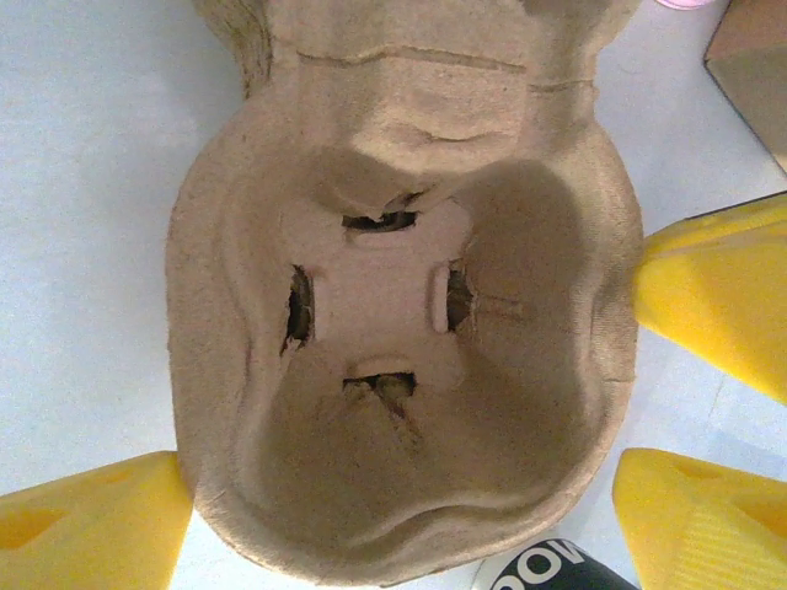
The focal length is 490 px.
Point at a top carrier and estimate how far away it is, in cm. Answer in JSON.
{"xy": [381, 307], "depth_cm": 13.8}
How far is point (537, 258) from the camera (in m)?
0.120
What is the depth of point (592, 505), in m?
0.261
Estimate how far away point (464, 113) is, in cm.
8.9
